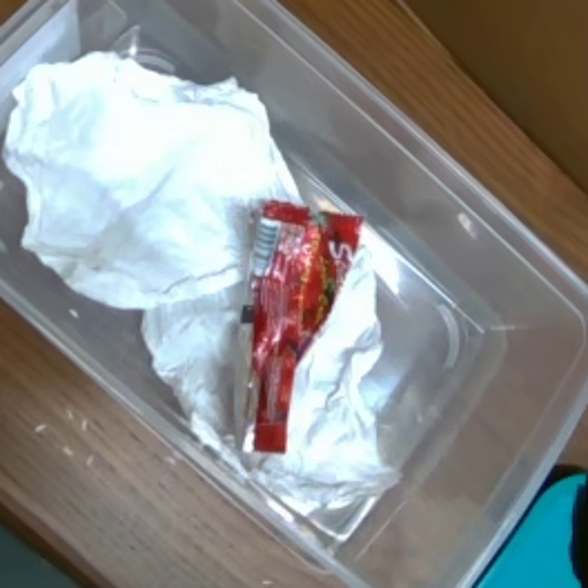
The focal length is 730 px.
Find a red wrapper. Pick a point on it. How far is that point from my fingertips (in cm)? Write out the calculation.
Where the fingertips would meet: at (224, 498), depth ≈ 9.5 cm
Red wrapper: at (306, 241), depth ≈ 40.1 cm
Ahead = object depth − fingertip depth = 40.1 − 9.5 = 30.6 cm
Right of the fingertips ≈ 4.2 cm
Down from the fingertips ≈ -3.4 cm
Straight-line distance = √(ahead² + right² + down²) = √(30.6² + 4.2² + (-3.4)²) = 31.1 cm
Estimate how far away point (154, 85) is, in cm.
40.1
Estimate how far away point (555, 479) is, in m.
0.456
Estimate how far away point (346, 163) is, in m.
0.431
